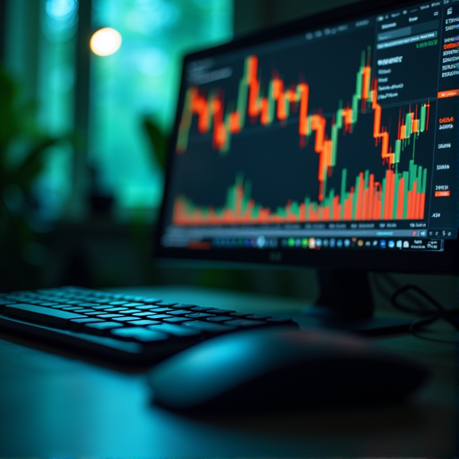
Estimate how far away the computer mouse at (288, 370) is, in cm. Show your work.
Endpoints: (147, 382), (426, 368)
Real size ≈ 18.3 cm
Size in pixels = √((426 - 147)² + (382 - 368)²) = 279 px
Focal length ≈ 540 px
Depth = focal length · real size / size in pixels = 540 · 18.3 / 279 = 35.4 cm
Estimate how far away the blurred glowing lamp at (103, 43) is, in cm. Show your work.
Endpoints: (89, 41), (121, 41)
Real size ≈ 11.3 cm
Size in pixels = 121 - 89 = 32 px
Depth = focal length · real size / size in pixels = 540 · 11.3 / 32 = 190.7 cm
